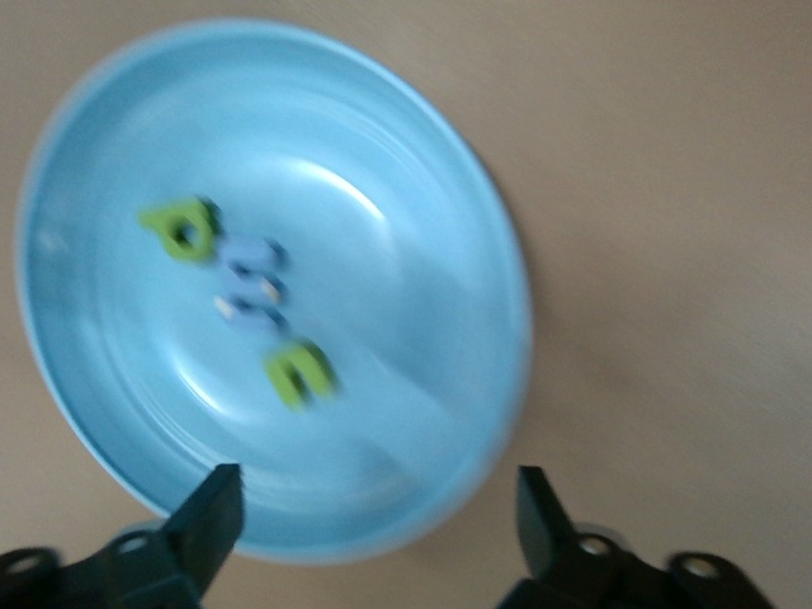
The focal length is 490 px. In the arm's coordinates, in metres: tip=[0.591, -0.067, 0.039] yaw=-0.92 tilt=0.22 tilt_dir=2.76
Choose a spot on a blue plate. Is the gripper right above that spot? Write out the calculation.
Blue plate: at (320, 155)
Spot straight below the gripper: (397, 454)
Offset right in the image ≈ -0.025 m
Offset up in the image ≈ 0.113 m
Image right, in the arm's axes = (cos(yaw), sin(yaw)) = (cos(-0.92), sin(-0.92)) = (0.606, -0.796)
Image up, in the arm's axes = (-sin(yaw), cos(yaw)) = (0.796, 0.606)
Move = offset right × image right + offset up × image up = -0.025 × (0.606, -0.796) + 0.113 × (0.796, 0.606) = (0.075, 0.088) m
Goal = tip + move = (0.591, -0.067) + (0.075, 0.088) = (0.666, 0.021) m
Length of the move = √(0.075² + 0.088²) = 0.116 m
Lined up (within 0.02 m)? 0.116 ≥ 0.02, so no
